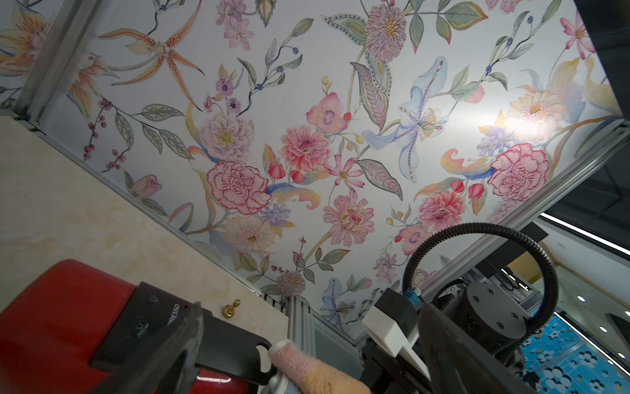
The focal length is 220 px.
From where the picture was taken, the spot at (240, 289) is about 539 mm away.
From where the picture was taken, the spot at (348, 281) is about 679 mm away.
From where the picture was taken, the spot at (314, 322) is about 663 mm away.
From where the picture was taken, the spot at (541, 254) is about 204 mm away.
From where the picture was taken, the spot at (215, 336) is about 205 mm away.
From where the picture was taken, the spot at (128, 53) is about 461 mm away.
